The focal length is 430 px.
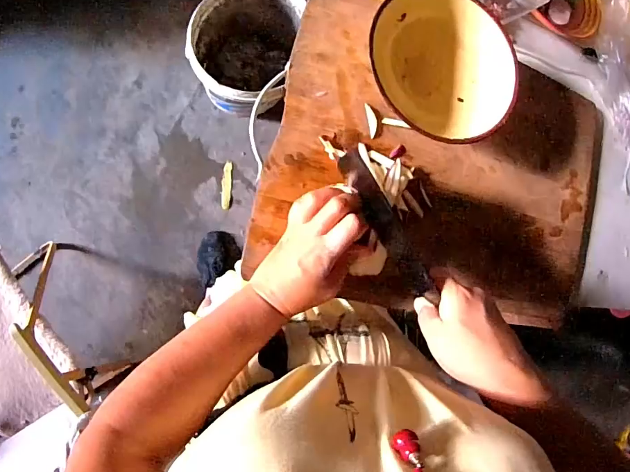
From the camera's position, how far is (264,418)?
0.24 m

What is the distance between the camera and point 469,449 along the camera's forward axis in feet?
0.74

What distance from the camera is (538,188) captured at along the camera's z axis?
0.53m

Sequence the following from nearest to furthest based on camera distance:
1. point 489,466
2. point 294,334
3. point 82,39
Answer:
1. point 489,466
2. point 294,334
3. point 82,39

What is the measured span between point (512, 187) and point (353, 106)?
24.1 cm

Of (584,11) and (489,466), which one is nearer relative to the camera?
(489,466)

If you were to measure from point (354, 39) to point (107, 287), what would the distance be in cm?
117.7

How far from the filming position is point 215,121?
4.022 feet

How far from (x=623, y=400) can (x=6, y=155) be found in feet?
11.63

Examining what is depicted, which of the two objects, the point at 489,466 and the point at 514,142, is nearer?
the point at 489,466

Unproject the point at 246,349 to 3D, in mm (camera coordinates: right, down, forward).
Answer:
(-65, 107, 390)

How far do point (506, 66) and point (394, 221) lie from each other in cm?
22.4

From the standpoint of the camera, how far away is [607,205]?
594mm

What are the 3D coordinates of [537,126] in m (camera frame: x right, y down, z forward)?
(0.310, -0.151, 0.522)

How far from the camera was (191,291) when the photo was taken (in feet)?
4.35

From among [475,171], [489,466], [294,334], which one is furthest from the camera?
[475,171]

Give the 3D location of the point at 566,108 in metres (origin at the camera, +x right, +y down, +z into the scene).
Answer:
(0.374, -0.188, 0.534)

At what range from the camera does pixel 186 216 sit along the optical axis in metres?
1.30

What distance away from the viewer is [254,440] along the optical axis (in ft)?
0.73

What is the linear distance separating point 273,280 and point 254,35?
919mm

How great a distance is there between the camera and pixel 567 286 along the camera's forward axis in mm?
566

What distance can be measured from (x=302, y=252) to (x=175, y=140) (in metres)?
1.00

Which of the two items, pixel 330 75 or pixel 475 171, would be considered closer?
pixel 330 75
